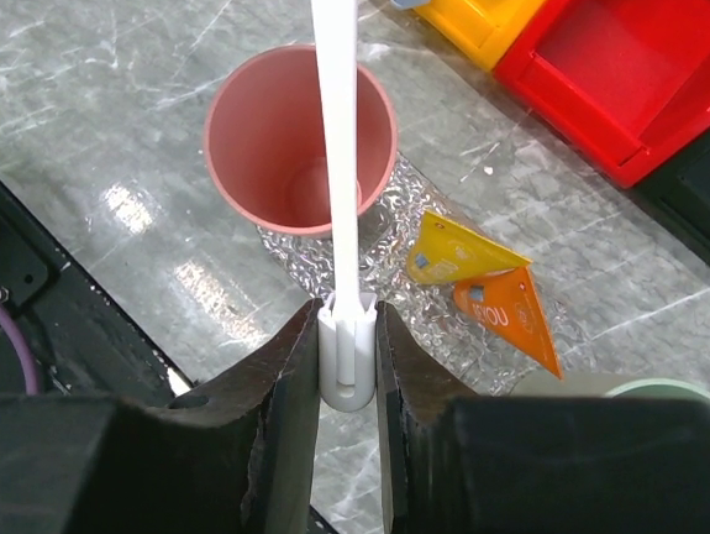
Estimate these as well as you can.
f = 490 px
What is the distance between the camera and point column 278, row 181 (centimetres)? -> Around 32.6 cm.
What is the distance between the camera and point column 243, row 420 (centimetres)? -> Around 6.2 cm.
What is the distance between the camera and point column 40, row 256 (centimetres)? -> Around 34.6 cm.
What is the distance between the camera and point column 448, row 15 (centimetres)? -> Around 31.9 cm.
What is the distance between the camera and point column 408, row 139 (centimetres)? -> Around 35.0 cm.
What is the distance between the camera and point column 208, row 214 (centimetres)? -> Around 35.0 cm.
